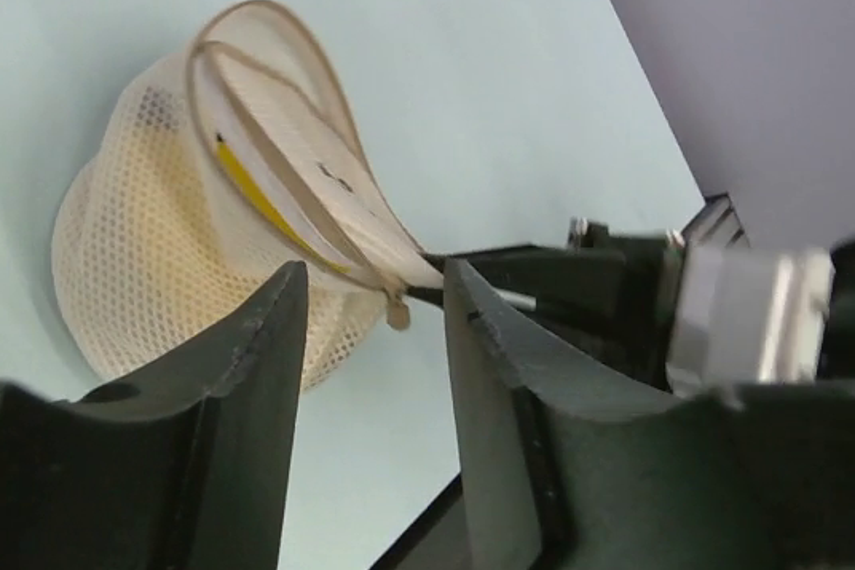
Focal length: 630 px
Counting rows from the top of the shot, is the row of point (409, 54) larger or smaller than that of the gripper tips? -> The row number is smaller for point (409, 54).
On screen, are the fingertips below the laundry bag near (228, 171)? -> Yes.
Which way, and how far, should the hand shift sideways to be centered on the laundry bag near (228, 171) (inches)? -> Maybe 2.1 inches left.
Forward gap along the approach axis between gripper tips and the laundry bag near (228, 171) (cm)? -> 7.6 centimetres along the approach axis.
